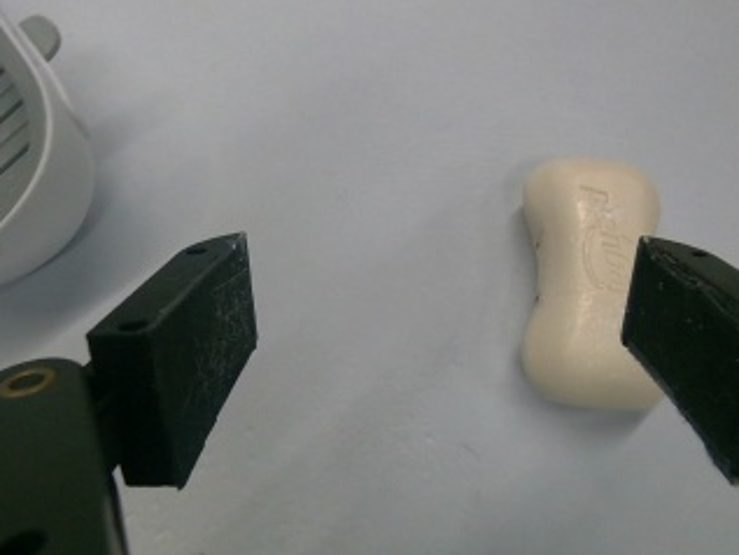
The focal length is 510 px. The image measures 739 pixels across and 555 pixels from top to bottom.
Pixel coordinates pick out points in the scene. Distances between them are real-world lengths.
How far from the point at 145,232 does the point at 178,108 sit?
61mm

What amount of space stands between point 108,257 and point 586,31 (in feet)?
0.767

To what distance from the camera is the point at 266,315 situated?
0.194 metres

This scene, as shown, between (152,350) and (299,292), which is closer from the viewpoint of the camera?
(152,350)

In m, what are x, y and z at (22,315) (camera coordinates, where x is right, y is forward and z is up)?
(-0.129, 0.199, -0.014)

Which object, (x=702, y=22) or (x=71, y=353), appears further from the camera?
(x=702, y=22)

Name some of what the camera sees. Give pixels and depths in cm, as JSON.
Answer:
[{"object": "soap", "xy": [593, 292], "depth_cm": 16.0}]

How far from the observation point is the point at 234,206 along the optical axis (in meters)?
0.211

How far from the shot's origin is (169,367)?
7.6 cm

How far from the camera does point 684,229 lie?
199mm

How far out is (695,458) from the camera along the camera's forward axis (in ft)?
0.551

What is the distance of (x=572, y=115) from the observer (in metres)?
0.220

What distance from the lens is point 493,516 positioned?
0.165m

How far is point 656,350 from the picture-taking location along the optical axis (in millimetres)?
91

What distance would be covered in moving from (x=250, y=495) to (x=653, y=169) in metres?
0.205

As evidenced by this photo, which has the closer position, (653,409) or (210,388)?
(210,388)

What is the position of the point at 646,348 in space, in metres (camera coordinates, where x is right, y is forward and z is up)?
(0.054, 0.094, -0.014)

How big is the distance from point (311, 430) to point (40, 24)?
0.558 feet
